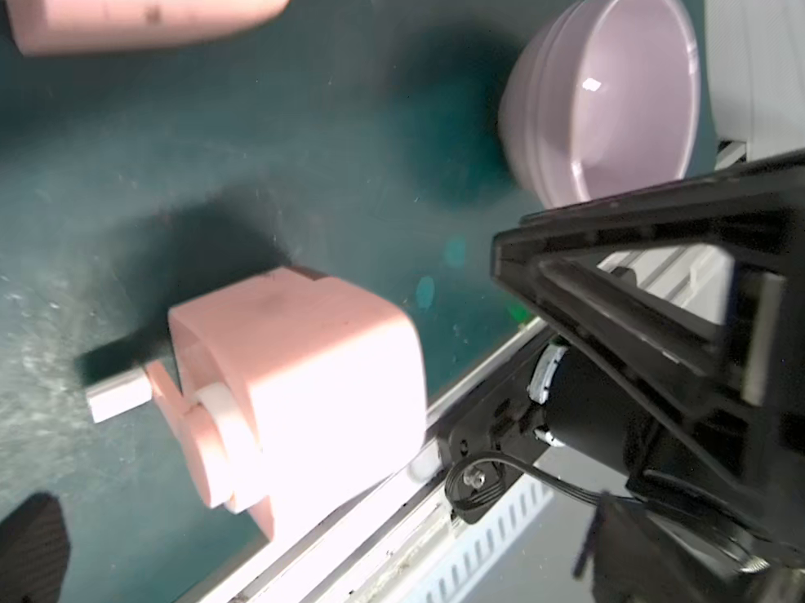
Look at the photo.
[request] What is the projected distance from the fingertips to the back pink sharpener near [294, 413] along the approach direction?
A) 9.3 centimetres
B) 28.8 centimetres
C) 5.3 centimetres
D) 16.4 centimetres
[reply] C) 5.3 centimetres
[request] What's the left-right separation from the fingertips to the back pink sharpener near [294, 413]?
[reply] left: 0.9 centimetres
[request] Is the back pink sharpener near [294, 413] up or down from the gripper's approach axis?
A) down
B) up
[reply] A) down
